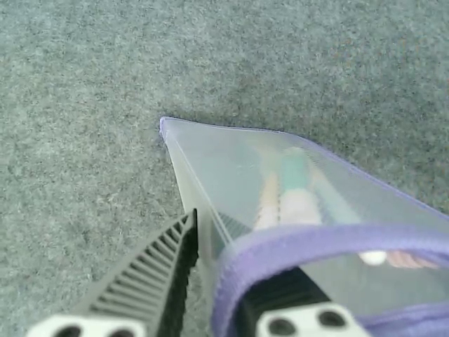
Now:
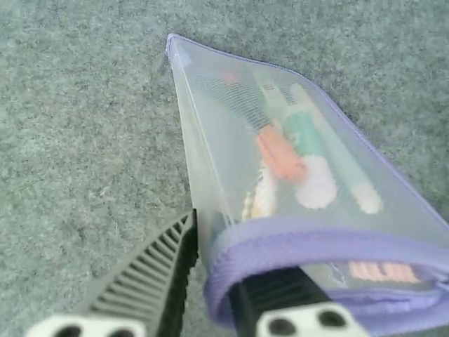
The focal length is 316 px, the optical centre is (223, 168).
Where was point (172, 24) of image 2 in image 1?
[190, 49]
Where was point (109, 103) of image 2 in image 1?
[125, 115]
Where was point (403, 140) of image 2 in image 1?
[393, 174]
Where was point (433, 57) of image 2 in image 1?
[423, 101]
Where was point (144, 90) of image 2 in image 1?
[159, 106]
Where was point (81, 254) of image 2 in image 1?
[84, 257]
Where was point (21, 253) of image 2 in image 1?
[25, 251]
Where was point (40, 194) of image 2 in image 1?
[50, 195]
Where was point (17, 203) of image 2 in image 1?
[27, 202]
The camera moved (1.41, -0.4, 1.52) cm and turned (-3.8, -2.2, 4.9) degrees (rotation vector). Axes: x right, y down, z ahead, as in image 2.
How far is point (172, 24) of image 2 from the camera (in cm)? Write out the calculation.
Same point in image 1: (190, 49)
Lens distortion: small
With the camera's turn undone = (190, 49) rotated by (3.8, 2.2, -4.9) degrees = (190, 28)
Disparity in x = 190 - 172 = 18 px
Pixels from centre = 190 - 223 = -33 px
Depth = (focal length * move right - pixels from centre * move ahead) / disparity = (316 * 1.41 - (-33) * 1.52) / 18 = (445.56 - (-50.16)) / 18 = 495.72 / 18 = 27.5 cm
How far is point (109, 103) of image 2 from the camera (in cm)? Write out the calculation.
Same point in image 1: (125, 115)
Lens distortion: small
With the camera's turn undone = (125, 115) rotated by (3.8, 2.2, -4.9) degrees = (132, 102)
Disparity in x = 132 - 109 = 23 px
Pixels from centre = 132 - 223 = -91 px
Depth = (focal length * move right - pixels from centre * move ahead) / disparity = (316 * 1.41 - (-91) * 1.52) / 23 = (445.56 - (-138.32)) / 23 = 583.88 / 23 = 25.4 cm
